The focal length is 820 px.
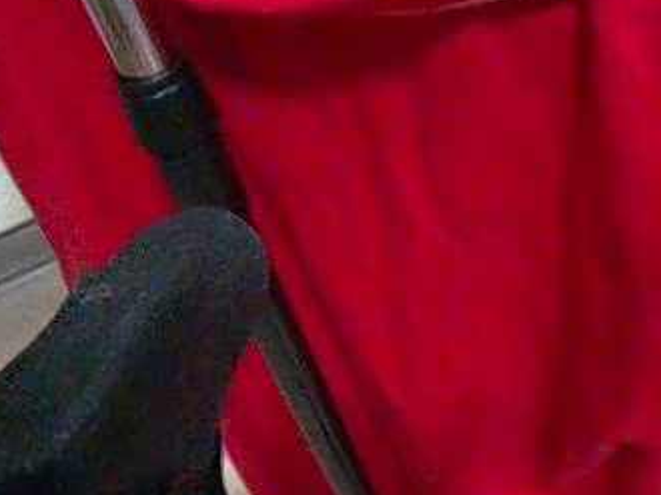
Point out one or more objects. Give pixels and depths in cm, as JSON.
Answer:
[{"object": "shirt", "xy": [501, 173], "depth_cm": 28.9}]

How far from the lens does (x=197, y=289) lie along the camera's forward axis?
3.31 inches

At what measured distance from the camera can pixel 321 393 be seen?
0.404 m

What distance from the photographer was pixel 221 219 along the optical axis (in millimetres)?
96

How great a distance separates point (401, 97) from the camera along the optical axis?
27.9 cm

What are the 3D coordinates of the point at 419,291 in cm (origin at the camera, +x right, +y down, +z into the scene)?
(3.8, 1.9, 34.3)

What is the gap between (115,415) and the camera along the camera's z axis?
2.78 inches

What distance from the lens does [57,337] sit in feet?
0.248

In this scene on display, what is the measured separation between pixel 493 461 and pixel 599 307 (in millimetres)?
144

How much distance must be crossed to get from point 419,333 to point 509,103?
0.422ft

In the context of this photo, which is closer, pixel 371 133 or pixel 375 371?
pixel 371 133

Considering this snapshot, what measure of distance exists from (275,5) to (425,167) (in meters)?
0.086

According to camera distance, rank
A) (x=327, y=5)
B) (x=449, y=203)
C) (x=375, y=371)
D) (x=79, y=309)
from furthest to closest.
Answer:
1. (x=375, y=371)
2. (x=449, y=203)
3. (x=327, y=5)
4. (x=79, y=309)

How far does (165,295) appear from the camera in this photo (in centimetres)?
7.9

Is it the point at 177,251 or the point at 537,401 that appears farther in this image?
the point at 537,401

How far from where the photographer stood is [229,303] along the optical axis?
3.61 inches

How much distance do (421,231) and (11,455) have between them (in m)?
0.263

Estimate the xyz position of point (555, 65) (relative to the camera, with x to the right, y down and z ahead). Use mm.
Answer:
(72, -58, 252)
